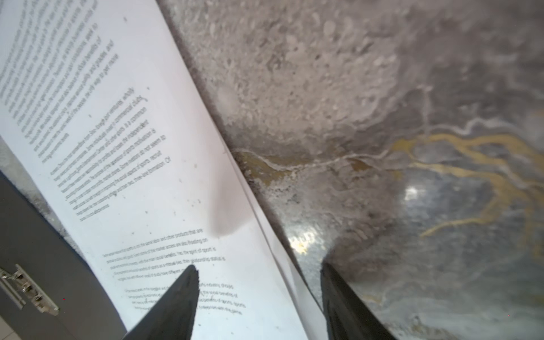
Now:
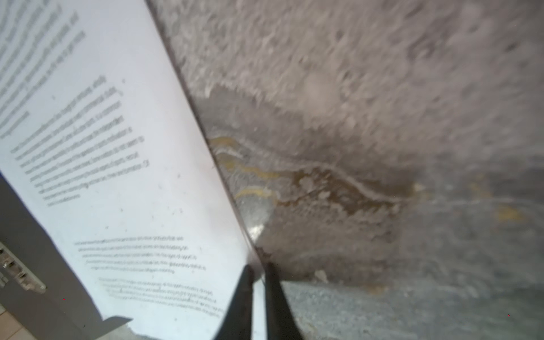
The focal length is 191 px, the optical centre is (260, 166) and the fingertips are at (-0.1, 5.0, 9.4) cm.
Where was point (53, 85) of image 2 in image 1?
[90, 104]
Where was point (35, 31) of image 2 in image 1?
[79, 62]
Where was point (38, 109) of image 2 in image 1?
[76, 129]
